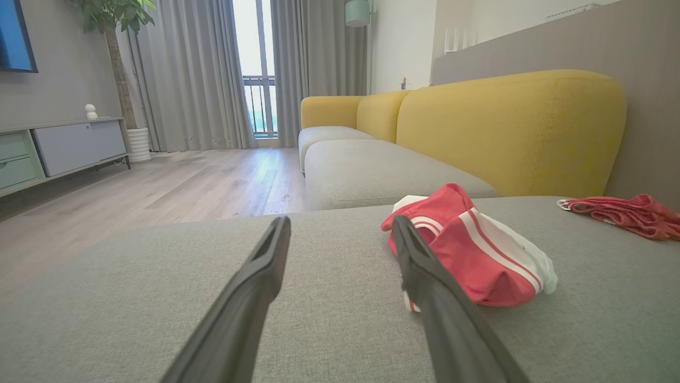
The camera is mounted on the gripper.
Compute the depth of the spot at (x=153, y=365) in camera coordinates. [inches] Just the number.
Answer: 8.0
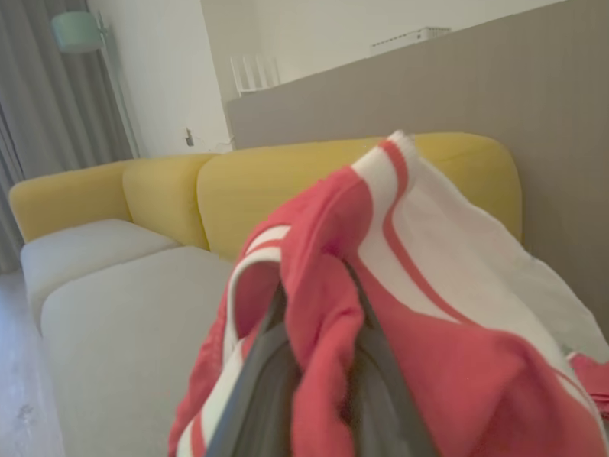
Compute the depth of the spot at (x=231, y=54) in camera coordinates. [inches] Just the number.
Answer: 68.8
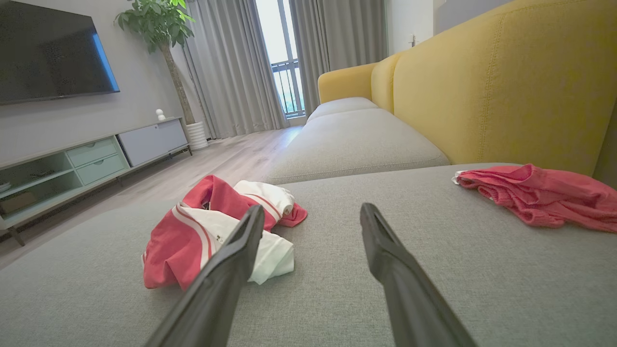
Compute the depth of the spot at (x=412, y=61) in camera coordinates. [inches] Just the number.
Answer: 41.5
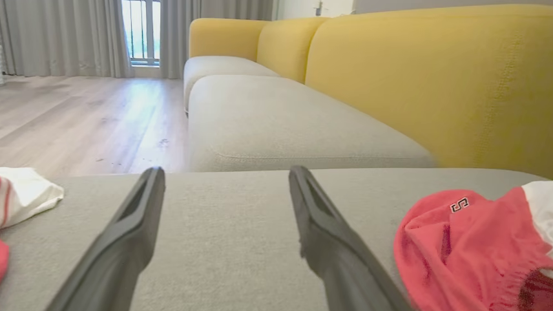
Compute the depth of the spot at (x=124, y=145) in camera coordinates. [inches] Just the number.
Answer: 60.1
